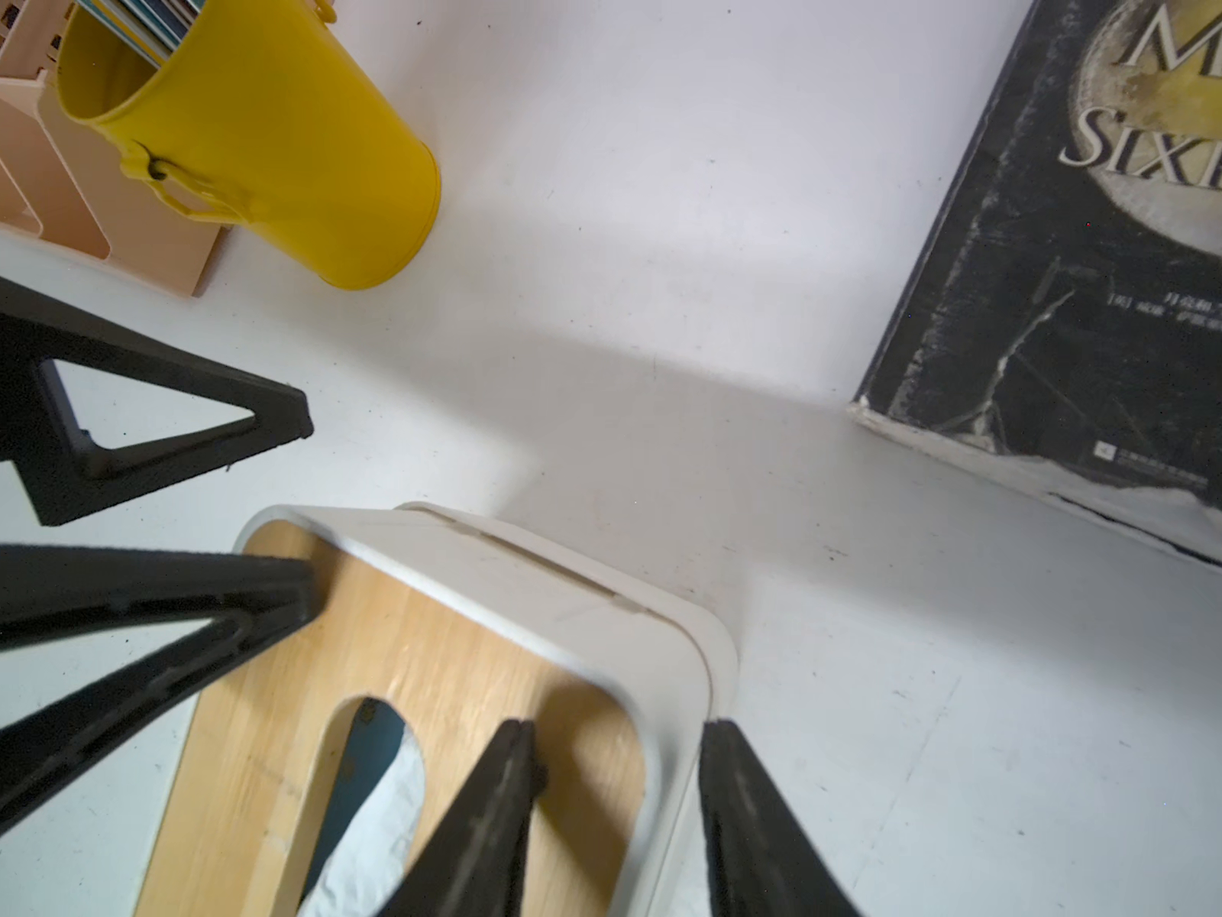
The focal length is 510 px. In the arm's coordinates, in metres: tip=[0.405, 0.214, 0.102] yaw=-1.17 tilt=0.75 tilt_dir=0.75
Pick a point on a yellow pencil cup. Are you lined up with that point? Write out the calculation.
Yellow pencil cup: at (262, 119)
Spot straight below the gripper: (614, 748)
Offset right in the picture: about -0.148 m
Offset up in the picture: about 0.188 m
Picture right, in the arm's axes = (cos(yaw), sin(yaw)) = (cos(-1.17), sin(-1.17)) = (0.390, -0.921)
Picture up, in the arm's axes = (-sin(yaw), cos(yaw)) = (0.921, 0.390)
Move = offset right * picture right + offset up * picture up = -0.148 * (0.390, -0.921) + 0.188 * (0.921, 0.390) = (0.115, 0.210) m
Target = tip + move = (0.405, 0.214) + (0.115, 0.210) = (0.520, 0.424) m
Length of the move = sqrt(0.115^2 + 0.210^2) = 0.239 m
Lined up (within 0.02 m)? 0.239 >= 0.02, so no
